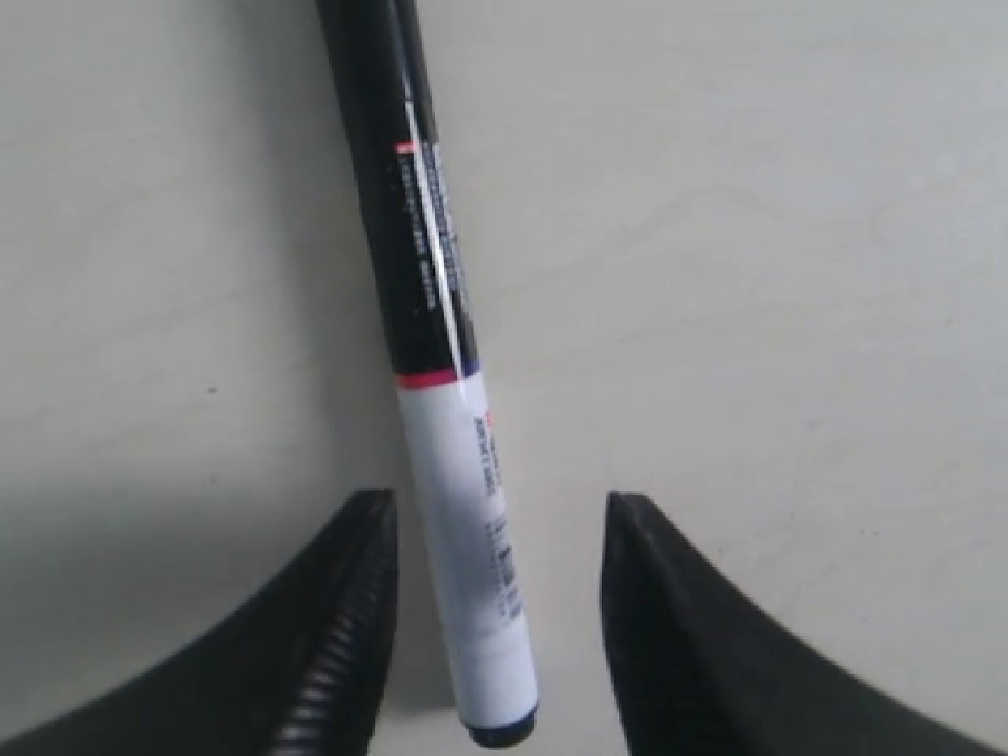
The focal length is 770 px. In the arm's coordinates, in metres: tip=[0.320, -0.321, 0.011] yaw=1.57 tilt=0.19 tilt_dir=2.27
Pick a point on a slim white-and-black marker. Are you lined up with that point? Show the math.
Slim white-and-black marker: pixel (449, 474)
Spot straight below the gripper: (499, 512)
Offset right in the picture ≈ -0.009 m
Offset up in the picture ≈ 0.007 m
Picture right, in the arm's axes = (cos(yaw), sin(yaw)) = (cos(1.57), sin(1.57)) = (0.001, 1.000)
Picture up, in the arm's axes = (-sin(yaw), cos(yaw)) = (-1.000, 0.001)
Move = offset right * picture right + offset up * picture up = -0.009 * (0.001, 1.000) + 0.007 * (-1.000, 0.001) = (-0.007, -0.009) m
Goal = tip + move = (0.320, -0.321) + (-0.007, -0.009) = (0.313, -0.330) m
Distance to move = sqrt((-0.007)^2 + (-0.009)^2) = 0.011 m
Lined up (within 0.02 m)? 0.011 < 0.02, so yes
